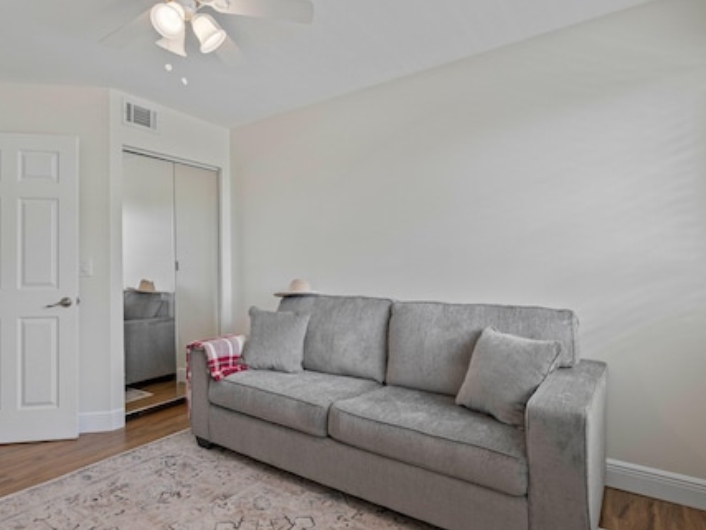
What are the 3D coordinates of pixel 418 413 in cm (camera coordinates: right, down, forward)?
(29, 69, 209)

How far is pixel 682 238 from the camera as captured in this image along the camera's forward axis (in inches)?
90.9

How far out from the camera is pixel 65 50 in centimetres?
260

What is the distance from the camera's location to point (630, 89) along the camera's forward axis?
244cm

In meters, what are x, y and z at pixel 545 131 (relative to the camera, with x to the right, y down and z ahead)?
(1.10, -0.77, 2.68)

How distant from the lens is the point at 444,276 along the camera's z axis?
3022 mm

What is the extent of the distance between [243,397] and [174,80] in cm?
223

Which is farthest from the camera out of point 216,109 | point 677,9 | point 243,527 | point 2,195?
point 216,109

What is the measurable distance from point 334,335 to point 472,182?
1.32 metres

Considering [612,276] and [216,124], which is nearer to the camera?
[612,276]

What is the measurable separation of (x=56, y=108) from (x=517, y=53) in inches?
124

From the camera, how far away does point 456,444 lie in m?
1.84

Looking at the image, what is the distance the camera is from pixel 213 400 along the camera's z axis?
106 inches

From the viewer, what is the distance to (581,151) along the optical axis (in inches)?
101

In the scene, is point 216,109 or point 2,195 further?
point 216,109

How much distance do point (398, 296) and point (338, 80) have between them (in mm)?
1605

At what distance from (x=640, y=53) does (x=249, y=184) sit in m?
2.96

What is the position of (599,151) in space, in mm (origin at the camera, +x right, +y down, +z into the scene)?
(1316, -612, 2518)

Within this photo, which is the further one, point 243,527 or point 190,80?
point 190,80

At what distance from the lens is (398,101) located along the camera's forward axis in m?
3.22

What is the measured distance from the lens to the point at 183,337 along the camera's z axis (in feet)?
13.1

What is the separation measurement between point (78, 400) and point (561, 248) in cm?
333

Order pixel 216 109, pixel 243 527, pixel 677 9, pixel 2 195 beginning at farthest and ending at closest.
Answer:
pixel 216 109 → pixel 2 195 → pixel 677 9 → pixel 243 527
